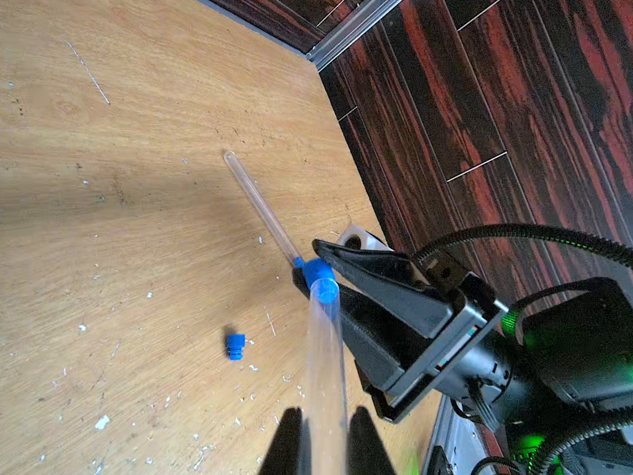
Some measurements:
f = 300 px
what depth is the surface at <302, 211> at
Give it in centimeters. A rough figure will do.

44

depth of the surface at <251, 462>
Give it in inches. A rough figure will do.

10

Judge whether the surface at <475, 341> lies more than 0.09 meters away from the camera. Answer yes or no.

Yes.

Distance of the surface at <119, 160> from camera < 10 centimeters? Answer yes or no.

No.

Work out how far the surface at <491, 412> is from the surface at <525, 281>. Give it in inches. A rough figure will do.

19

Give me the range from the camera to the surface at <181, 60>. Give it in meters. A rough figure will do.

0.35

